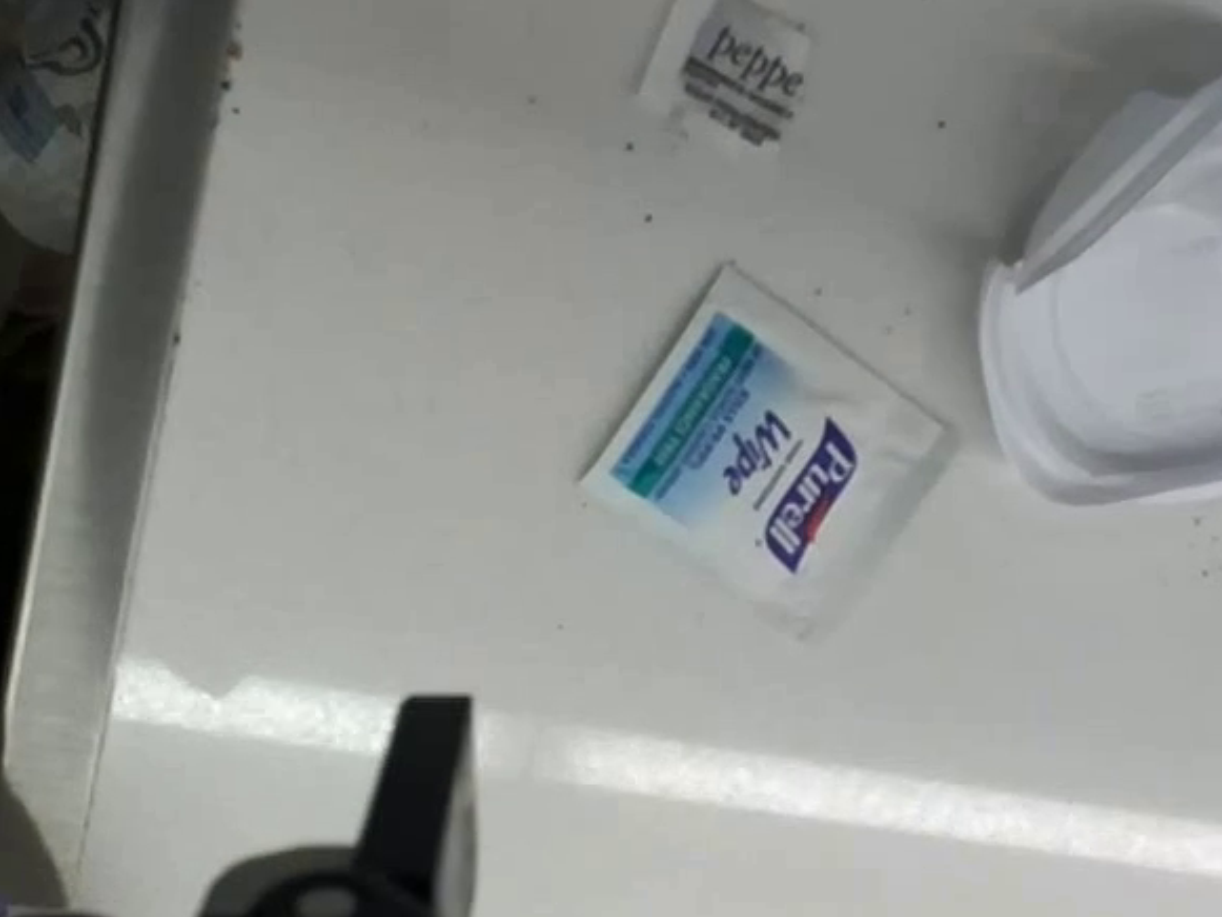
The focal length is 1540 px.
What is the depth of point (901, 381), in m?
0.305
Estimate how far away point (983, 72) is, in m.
0.297
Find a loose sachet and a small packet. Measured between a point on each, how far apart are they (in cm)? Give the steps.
Loose sachet: at (775, 451), depth ≈ 30.2 cm
Small packet: at (728, 70), depth ≈ 28.6 cm
Offset in the image plane ≈ 7.0 cm
Depth offset = 30.2 − 28.6 = 1.6 cm
Distance = √(offset in the image plane² + depth offset²) = √(7.0² + 1.6²) = 7.2 cm
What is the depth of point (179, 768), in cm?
28.8
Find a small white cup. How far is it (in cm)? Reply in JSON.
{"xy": [1183, 310], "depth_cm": 29.8}
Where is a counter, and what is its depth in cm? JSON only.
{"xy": [419, 245], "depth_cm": 27.9}
